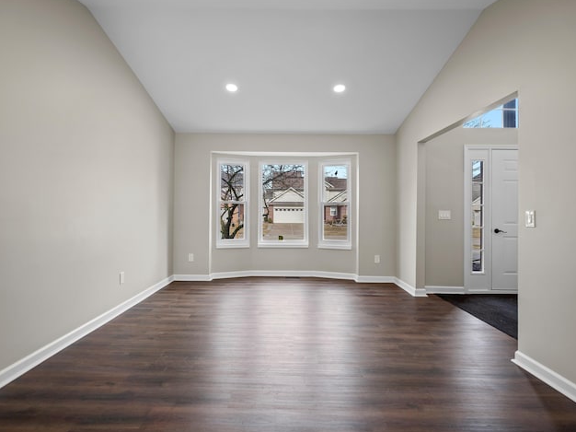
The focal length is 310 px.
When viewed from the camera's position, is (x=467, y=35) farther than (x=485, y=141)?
No

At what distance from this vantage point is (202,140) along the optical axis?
17.4 ft

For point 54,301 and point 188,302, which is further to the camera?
point 188,302

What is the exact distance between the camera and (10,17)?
2099 mm

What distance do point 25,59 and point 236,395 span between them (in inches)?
108

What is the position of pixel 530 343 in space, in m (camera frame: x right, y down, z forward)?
(1.80, 0.94, 2.32)

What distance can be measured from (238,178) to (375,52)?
126 inches

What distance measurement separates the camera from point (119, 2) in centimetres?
289

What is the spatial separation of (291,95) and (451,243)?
10.5 ft

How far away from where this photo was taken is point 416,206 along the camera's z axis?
4429 mm

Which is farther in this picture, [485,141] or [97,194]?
[485,141]

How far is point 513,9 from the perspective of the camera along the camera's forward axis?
2.53 meters

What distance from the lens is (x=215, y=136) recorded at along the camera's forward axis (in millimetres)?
5308

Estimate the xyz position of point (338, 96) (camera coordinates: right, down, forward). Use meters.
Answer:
(0.68, -1.63, 4.24)

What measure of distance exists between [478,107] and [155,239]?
4258 millimetres

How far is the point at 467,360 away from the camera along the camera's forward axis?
2477mm

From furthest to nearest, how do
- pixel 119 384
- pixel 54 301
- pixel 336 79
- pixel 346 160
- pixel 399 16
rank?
pixel 346 160 → pixel 336 79 → pixel 399 16 → pixel 54 301 → pixel 119 384

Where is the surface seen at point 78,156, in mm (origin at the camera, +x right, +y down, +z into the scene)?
(-1888, -539, 2801)

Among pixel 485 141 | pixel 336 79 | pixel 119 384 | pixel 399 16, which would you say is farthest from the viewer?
pixel 485 141

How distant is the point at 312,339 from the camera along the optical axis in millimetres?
2847

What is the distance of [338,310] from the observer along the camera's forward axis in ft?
12.2

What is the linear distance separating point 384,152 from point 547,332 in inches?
145

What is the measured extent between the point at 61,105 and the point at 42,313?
5.52ft
